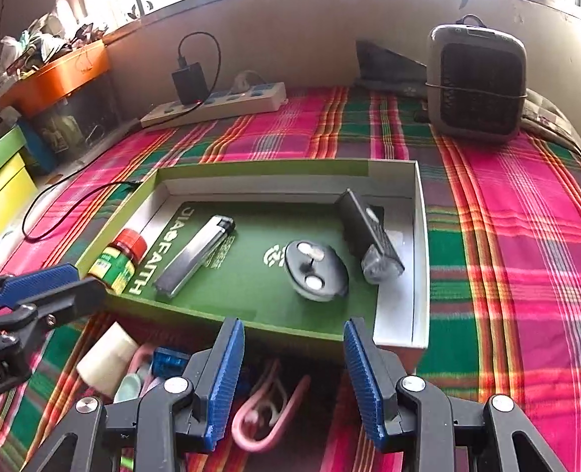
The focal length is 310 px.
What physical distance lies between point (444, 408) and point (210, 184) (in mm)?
261

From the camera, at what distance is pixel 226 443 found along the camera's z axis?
0.425ft

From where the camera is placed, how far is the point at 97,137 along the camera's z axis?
0.55m

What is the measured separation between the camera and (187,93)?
0.46 metres

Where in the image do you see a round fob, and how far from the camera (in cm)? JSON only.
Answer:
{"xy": [314, 270], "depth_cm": 17.6}

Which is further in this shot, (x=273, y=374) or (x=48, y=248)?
(x=48, y=248)

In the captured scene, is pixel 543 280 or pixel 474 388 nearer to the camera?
pixel 474 388

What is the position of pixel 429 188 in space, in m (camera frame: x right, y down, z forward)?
(0.121, -0.043, 0.248)

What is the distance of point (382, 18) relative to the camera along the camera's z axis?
37.9cm

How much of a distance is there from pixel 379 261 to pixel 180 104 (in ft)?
1.55

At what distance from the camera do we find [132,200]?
0.25 metres

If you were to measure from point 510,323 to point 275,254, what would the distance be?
0.542ft

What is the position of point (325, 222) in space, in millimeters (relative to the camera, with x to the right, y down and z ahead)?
(26, -10, 232)

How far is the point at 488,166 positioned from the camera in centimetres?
26.1

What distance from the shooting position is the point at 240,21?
436mm

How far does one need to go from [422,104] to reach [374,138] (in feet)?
0.46

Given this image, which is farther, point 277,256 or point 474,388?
point 277,256

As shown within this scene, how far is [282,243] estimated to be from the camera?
0.22 meters

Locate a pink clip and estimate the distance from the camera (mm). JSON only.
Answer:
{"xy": [268, 417], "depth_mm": 127}

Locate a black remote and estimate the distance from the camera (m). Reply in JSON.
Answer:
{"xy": [367, 232], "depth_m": 0.179}
